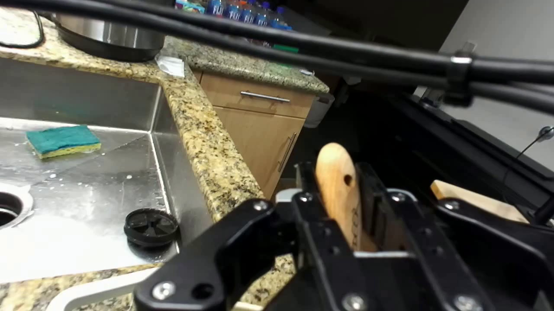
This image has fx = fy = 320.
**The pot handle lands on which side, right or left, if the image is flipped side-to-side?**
right

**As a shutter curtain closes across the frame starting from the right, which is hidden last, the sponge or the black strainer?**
the sponge

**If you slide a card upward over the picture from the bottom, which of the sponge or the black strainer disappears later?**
the sponge

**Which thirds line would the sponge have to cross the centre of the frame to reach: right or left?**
right

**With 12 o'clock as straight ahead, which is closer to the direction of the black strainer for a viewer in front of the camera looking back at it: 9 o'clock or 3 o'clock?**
3 o'clock

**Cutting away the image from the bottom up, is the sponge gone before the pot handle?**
no

